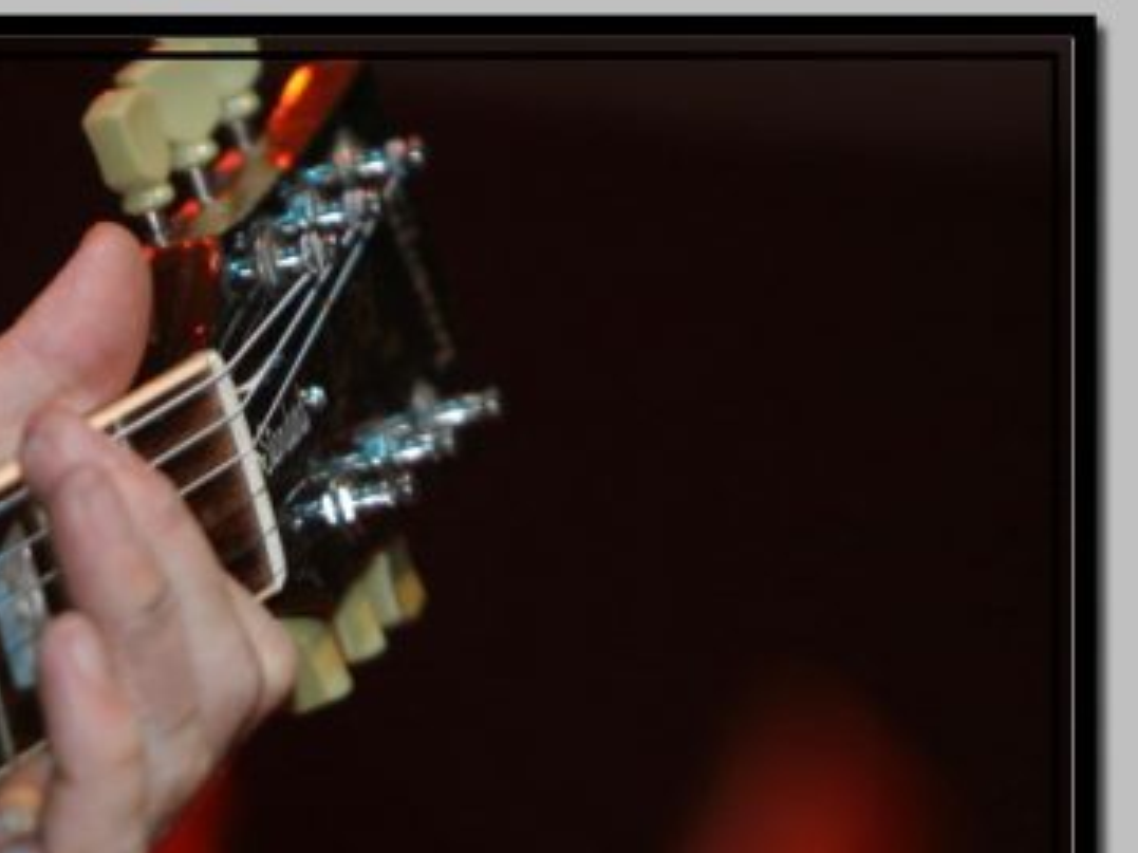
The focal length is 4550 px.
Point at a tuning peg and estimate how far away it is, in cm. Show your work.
Location: (131, 153)
Edges: (112, 90), (160, 242)
Apparent size = √((160 - 112)² + (242 - 90)²) = 159 px
Real size ≈ 4.5 cm
Distance from the camera = focal length · real size / apparent size = 4550 · 4.5 / 159 = 128.8 cm
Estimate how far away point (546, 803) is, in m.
1.806
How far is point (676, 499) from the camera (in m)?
1.769
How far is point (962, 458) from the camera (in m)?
1.658
